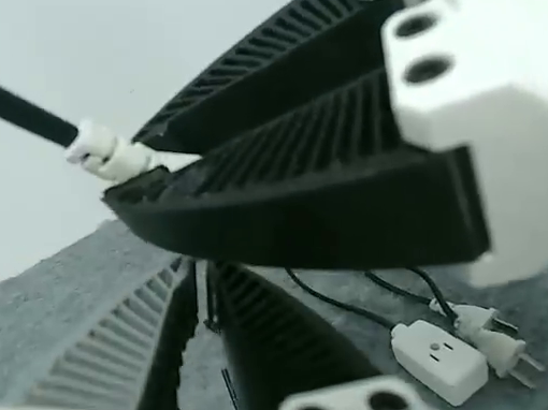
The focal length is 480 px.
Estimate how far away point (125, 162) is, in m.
0.100
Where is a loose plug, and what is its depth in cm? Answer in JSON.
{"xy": [503, 354], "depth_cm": 28.8}
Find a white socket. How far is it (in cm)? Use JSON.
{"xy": [435, 360], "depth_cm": 28.7}
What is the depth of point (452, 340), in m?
0.293
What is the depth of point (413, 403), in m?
0.072
